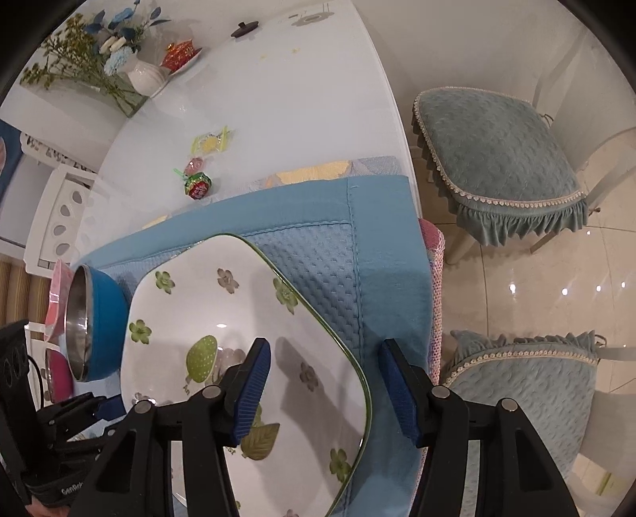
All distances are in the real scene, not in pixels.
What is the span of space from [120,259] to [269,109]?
0.741ft

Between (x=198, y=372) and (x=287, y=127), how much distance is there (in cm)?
19.6

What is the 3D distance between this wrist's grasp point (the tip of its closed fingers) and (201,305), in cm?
7.4

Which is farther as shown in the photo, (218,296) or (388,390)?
(218,296)

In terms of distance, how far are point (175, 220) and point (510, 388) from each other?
512 millimetres

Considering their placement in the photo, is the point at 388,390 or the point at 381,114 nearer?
the point at 388,390

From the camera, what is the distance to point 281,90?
19.5cm

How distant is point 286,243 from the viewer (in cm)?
13.7

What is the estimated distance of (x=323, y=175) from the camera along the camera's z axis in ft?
0.495

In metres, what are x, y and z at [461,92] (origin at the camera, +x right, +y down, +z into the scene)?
(0.382, -0.490, 0.417)

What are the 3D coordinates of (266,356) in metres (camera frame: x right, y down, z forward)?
(-0.023, 0.036, 0.106)

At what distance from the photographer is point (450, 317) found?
2.325 feet

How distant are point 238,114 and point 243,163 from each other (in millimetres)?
83

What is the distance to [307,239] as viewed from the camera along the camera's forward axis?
0.133 metres

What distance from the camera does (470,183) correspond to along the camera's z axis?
378 mm

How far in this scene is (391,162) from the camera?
13.8cm

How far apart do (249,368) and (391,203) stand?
4.29 inches

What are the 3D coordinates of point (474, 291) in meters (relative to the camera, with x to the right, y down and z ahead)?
(0.527, 0.048, 0.696)

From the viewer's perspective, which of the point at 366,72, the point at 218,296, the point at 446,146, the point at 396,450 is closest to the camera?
the point at 396,450

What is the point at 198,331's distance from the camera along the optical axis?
0.454ft

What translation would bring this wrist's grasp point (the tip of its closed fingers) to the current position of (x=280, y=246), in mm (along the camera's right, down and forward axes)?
(-22, -54, 8)

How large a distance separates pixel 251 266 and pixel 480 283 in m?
0.818

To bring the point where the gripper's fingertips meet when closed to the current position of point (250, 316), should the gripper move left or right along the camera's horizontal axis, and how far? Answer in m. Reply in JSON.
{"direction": "left", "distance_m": 0.037}

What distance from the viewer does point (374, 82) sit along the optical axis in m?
0.160

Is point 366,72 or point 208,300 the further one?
point 366,72

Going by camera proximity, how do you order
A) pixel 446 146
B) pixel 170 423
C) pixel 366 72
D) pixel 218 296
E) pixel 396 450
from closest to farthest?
pixel 170 423, pixel 396 450, pixel 218 296, pixel 366 72, pixel 446 146

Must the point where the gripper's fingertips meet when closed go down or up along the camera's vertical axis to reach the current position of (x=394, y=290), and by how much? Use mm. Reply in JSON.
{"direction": "up", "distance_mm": 30}
